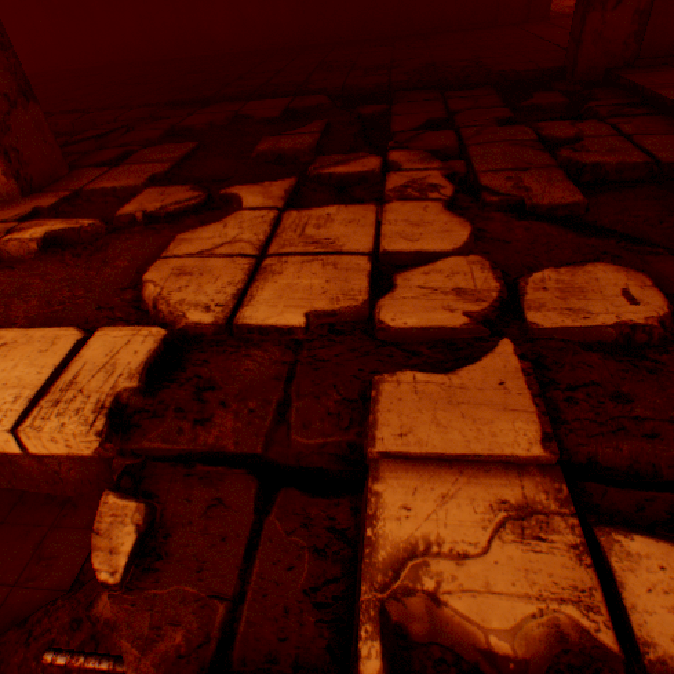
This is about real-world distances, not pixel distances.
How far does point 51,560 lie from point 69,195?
336 centimetres

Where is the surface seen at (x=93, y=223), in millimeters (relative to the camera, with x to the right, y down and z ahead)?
(-1506, -699, 2702)

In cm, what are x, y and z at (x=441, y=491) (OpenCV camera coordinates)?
(28, 41, 118)

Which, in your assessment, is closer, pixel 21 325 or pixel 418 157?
pixel 21 325

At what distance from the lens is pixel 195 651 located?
3.34 feet

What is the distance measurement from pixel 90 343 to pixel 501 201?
7.09ft

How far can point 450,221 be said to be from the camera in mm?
2266

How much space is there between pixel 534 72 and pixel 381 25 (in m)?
5.14

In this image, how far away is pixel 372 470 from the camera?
1253 mm

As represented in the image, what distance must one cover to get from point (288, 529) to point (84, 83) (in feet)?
30.5

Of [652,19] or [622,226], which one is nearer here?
[622,226]

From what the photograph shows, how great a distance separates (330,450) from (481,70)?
5375 millimetres

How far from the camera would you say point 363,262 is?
6.70ft

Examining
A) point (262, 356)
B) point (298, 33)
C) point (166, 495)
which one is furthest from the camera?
point (298, 33)

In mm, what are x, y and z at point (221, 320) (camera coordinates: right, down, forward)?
(-469, -68, 1781)

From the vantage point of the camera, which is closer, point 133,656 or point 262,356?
point 133,656

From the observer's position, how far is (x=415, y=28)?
28.0 ft

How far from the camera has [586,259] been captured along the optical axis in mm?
2037

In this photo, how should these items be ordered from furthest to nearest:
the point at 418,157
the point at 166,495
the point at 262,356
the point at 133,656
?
1. the point at 418,157
2. the point at 262,356
3. the point at 166,495
4. the point at 133,656

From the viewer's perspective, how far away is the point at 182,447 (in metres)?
1.44

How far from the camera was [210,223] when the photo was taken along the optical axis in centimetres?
273

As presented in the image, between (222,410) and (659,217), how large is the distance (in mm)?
2430

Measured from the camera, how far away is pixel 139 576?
1127 millimetres
